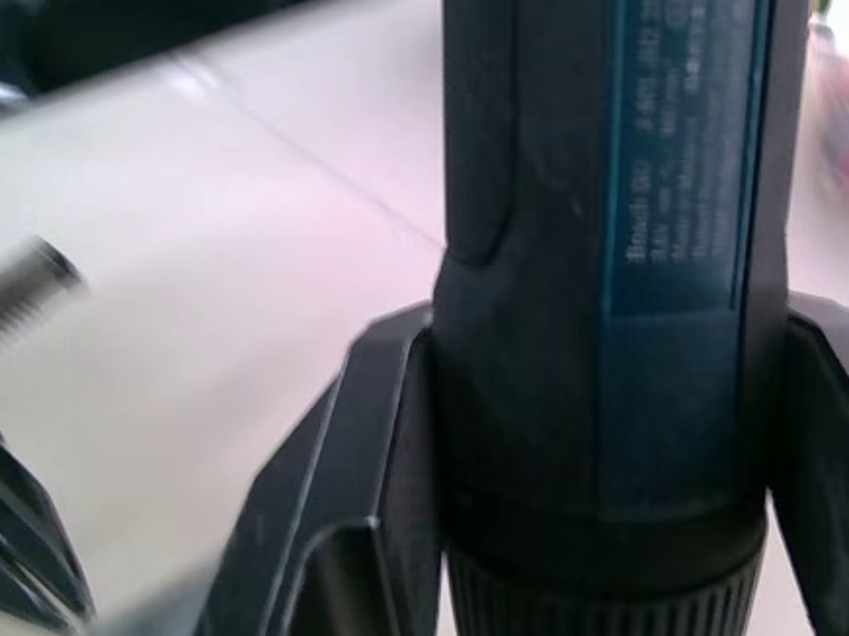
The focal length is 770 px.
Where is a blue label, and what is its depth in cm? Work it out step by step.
Location: (687, 80)
Edge pixels: (613, 69), (762, 74)
Size in pixels = sqrt((762 - 613)^2 + (74 - 69)^2) = 149 px
True size ≈ 1.3 cm
Depth = focal length * true size / size in pixels = 770 * 1.3 / 149 = 6.7 cm
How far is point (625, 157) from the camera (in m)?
0.063
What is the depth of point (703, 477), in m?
0.074
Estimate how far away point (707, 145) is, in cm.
6.3
